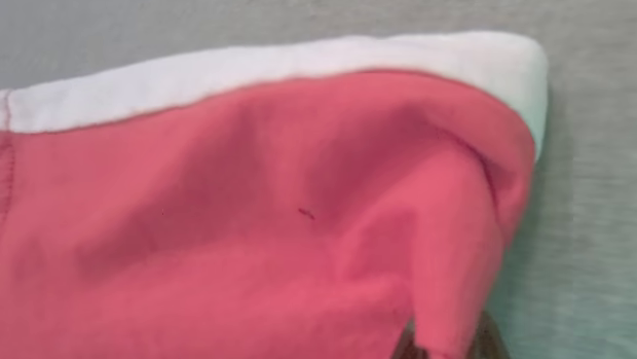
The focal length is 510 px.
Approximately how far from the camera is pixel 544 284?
99 millimetres

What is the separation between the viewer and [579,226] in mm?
100

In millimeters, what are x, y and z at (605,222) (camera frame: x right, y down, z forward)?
(59, 8, 97)

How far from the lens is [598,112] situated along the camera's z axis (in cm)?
11.0

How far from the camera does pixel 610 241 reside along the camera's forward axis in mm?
95

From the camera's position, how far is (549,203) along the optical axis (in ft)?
0.349

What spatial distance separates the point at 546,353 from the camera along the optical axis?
0.092 metres

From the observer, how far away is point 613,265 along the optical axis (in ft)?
0.301

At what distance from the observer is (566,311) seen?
0.093 metres

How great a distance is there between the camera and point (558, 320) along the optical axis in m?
0.093
